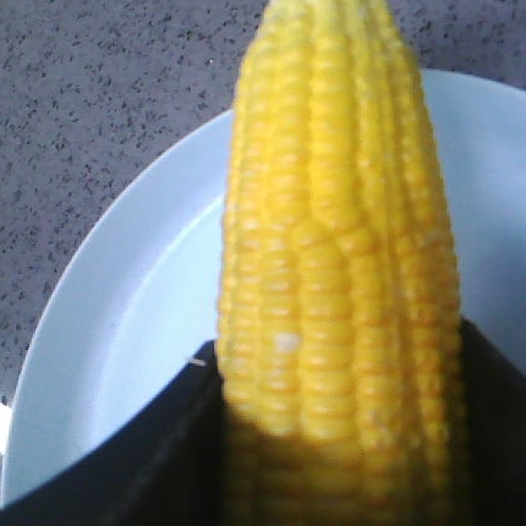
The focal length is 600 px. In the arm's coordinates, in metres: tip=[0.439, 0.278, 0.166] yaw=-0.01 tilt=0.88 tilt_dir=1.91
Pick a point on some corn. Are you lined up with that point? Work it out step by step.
Corn: pixel (339, 305)
Going straight down, the gripper lands at: (349, 383)
Error right in the image ≈ 0.010 m
Error up in the image ≈ 0.006 m
Image right, in the arm's axes = (cos(yaw), sin(yaw)) = (cos(-0.01), sin(-0.01)) = (1.000, -0.010)
Image up, in the arm's axes = (-sin(yaw), cos(yaw)) = (0.010, 1.000)
Move = error right · image right + error up · image up = 0.010 · (1.000, -0.010) + 0.006 · (0.010, 1.000) = (0.010, 0.006) m
Target = tip + move = (0.439, 0.278) + (0.010, 0.006) = (0.449, 0.284) m
Distance to move = √(0.010² + 0.006²) = 0.012 m
Lined up (within 0.02 m)? 0.012 < 0.02, so yes
